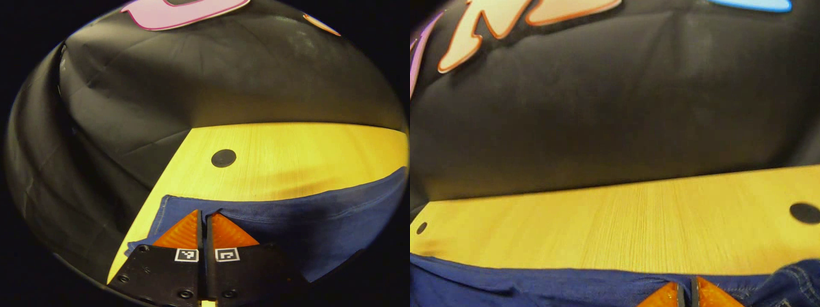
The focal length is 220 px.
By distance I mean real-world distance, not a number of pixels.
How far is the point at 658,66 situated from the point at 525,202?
377 millimetres

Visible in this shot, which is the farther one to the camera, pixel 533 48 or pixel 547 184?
pixel 547 184

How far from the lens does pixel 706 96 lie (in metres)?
0.32

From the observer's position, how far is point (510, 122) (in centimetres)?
36.9

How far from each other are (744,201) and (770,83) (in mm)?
241

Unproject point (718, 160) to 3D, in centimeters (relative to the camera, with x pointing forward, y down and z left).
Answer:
(36.7, 1.1, -18.6)

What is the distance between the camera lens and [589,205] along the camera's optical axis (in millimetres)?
373

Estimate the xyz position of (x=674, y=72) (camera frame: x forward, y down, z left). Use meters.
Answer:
(0.309, -0.144, -0.080)

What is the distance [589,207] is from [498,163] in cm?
22.0

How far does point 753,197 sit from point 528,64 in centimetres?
45.2

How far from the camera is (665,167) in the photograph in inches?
14.97

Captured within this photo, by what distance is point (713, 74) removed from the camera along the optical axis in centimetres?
30.3

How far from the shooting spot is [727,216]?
268 millimetres

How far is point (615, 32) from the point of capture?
0.29 meters

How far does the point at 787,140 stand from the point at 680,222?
294 millimetres

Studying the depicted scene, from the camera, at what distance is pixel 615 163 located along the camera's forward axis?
0.38 metres

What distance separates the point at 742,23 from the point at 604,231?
43.1cm

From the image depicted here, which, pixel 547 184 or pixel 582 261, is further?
pixel 547 184

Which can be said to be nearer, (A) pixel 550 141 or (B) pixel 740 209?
(B) pixel 740 209

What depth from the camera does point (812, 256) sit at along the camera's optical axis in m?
0.15

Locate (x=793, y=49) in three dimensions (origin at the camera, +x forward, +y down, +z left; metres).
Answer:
(0.260, -0.237, -0.287)
